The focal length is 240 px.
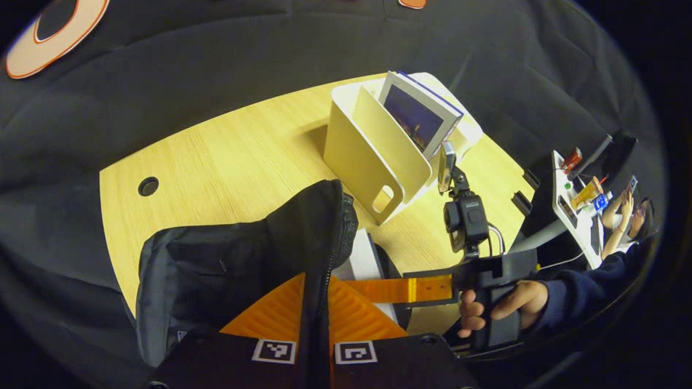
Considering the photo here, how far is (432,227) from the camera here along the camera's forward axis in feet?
1.648

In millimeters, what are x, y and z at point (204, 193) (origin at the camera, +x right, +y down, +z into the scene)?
(-290, 0, 416)

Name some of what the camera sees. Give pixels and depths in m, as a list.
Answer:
- pale wooden table (212, 161): 0.463 m
- black fabric schoolbag (228, 270): 0.313 m

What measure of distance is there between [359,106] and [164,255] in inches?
19.41

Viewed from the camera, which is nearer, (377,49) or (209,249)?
(209,249)

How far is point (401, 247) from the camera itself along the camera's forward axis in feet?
1.504

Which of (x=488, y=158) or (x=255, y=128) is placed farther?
(x=488, y=158)

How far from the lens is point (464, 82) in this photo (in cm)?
84.1

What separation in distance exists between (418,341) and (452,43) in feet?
3.134

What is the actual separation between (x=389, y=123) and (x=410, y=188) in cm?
15.8

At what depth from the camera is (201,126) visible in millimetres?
506

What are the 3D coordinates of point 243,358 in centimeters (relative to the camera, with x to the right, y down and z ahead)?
(-3.1, 6.3, 5.3)

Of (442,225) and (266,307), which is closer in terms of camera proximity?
(266,307)

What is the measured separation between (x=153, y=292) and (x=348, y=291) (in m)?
0.333

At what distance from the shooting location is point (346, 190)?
511 millimetres

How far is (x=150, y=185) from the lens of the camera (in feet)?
1.273

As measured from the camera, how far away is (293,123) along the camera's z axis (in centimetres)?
58.1

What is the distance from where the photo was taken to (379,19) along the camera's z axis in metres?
0.510
